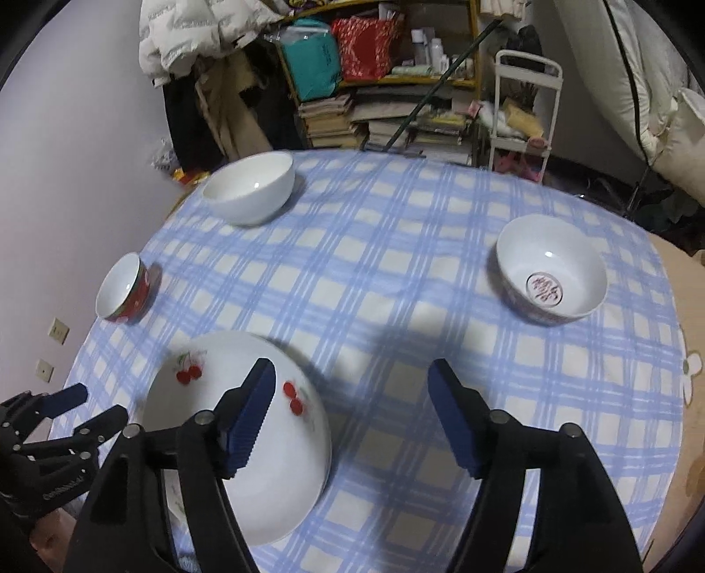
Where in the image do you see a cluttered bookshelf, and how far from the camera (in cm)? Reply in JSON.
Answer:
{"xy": [388, 102], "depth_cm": 84.3}

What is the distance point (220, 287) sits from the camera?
0.981 feet

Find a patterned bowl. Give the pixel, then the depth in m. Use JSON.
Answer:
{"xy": [550, 273], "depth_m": 0.222}

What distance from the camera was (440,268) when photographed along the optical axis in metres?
0.26

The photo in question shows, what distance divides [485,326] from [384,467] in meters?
0.15

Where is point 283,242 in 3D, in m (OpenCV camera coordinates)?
(-0.082, -0.060, 0.316)

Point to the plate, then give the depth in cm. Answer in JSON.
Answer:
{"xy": [299, 445], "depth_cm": 19.1}

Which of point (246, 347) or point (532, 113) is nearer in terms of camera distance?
point (246, 347)

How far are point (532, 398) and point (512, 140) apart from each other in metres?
0.75

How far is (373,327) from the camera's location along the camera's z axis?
0.24 meters

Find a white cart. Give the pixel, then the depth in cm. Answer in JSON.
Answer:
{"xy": [524, 110], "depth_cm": 56.7}

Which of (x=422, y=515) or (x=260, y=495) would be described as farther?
(x=260, y=495)

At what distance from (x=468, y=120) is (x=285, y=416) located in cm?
107.1

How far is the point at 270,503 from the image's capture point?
16.5cm

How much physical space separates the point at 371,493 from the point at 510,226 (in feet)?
0.84

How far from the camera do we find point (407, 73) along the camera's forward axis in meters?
0.69

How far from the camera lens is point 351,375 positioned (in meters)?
0.22

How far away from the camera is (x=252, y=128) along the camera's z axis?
89.8cm

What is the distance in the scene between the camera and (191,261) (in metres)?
0.34

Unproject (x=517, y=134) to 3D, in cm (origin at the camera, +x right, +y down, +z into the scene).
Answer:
(48.2, -45.9, 58.3)

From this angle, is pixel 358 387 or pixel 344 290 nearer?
pixel 358 387
